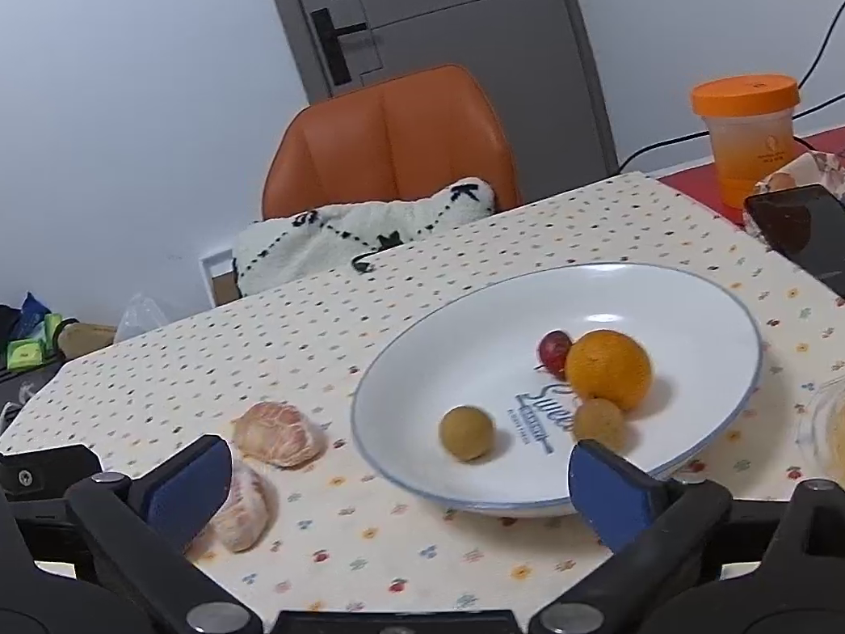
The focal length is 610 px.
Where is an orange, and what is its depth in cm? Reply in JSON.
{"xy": [606, 365], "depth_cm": 26.8}
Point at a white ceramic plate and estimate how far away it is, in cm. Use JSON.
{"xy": [471, 351], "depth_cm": 36.4}
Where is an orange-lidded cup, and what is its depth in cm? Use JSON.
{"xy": [745, 114], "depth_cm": 42.1}
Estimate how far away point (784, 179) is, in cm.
41.3
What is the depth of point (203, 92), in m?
1.70
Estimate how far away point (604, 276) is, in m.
0.36
